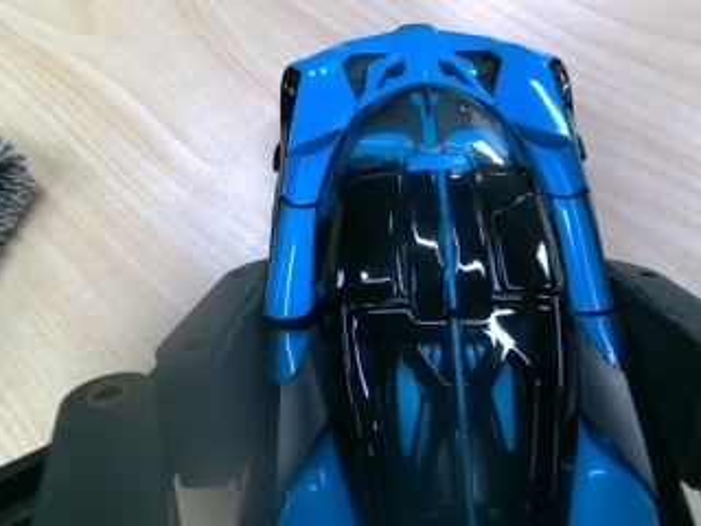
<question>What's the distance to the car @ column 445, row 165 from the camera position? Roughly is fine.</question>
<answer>around 8 cm</answer>
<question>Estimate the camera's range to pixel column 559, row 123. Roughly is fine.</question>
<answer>around 9 cm</answer>
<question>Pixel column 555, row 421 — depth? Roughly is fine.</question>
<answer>around 7 cm</answer>
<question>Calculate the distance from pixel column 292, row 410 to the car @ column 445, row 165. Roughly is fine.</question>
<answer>around 5 cm</answer>
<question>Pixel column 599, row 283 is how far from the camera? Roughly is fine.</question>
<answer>around 7 cm</answer>
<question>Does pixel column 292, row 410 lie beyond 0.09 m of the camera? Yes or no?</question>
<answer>no</answer>
